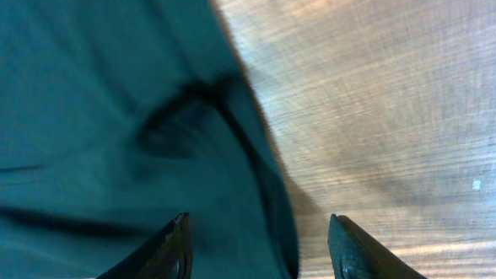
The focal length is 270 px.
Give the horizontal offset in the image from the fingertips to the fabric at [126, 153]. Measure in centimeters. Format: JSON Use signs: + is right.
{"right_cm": -9.5}

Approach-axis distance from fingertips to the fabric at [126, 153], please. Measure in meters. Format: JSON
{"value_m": 0.086}

